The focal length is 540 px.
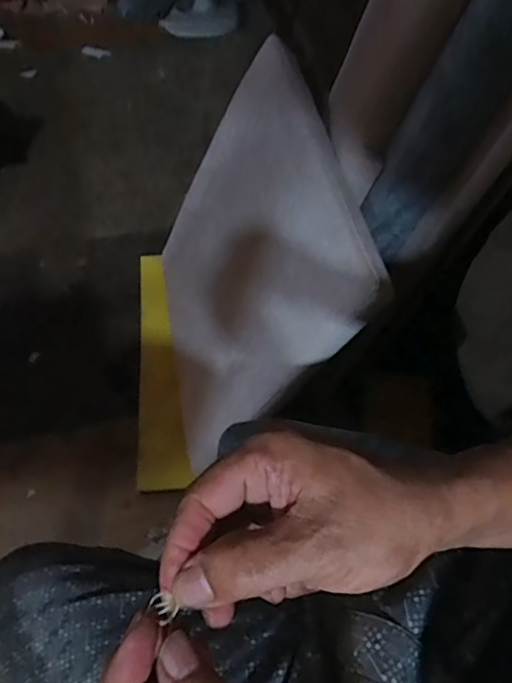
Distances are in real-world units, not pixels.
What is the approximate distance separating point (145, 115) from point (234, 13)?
83.2 cm

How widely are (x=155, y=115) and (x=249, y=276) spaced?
1185mm

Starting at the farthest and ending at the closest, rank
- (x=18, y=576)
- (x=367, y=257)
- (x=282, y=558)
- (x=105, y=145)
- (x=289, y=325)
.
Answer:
(x=105, y=145)
(x=289, y=325)
(x=367, y=257)
(x=18, y=576)
(x=282, y=558)

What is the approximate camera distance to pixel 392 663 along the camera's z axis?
334mm

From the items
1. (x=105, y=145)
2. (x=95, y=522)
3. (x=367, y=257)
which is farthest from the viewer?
(x=105, y=145)

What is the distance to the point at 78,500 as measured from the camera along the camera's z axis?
123.5 cm

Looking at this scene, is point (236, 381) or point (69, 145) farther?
point (69, 145)

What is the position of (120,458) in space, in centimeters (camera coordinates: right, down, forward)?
(-32.3, 27.7, 127.8)

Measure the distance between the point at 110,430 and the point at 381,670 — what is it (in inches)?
41.78

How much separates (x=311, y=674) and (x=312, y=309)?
580 mm

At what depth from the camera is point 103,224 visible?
1.757m

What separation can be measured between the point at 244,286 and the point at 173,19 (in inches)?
73.37

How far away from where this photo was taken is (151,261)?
5.083 feet

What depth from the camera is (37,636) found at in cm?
41.7

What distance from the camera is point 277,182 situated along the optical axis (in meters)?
1.007

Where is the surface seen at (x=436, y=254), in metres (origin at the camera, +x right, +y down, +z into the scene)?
(0.333, -0.162, 0.993)

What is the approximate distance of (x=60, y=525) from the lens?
3.968ft

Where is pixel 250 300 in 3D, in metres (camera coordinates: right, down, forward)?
(-0.010, -0.080, 1.050)

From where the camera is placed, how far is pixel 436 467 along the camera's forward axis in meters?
0.257

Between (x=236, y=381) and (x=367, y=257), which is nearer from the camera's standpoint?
(x=367, y=257)

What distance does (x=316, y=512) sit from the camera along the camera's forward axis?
225mm

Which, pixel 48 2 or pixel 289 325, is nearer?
pixel 289 325

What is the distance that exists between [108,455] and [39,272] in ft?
1.997
